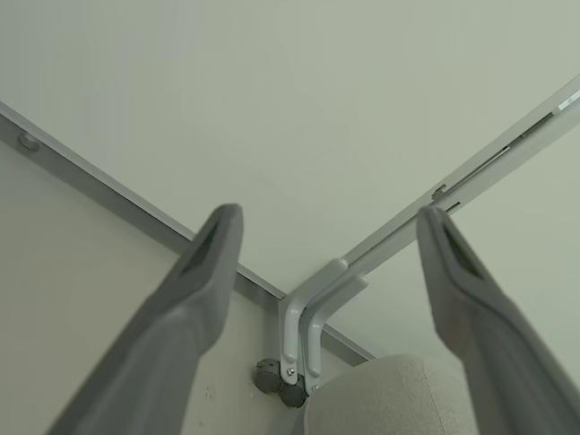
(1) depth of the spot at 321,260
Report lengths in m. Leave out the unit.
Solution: 0.939
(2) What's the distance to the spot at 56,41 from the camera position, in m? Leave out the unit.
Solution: 0.659
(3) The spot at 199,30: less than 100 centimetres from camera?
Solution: Yes.
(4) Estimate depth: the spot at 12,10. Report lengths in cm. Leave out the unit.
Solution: 63.2
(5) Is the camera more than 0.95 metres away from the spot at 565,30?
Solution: No.
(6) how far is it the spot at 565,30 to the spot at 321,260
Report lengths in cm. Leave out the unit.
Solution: 61.1
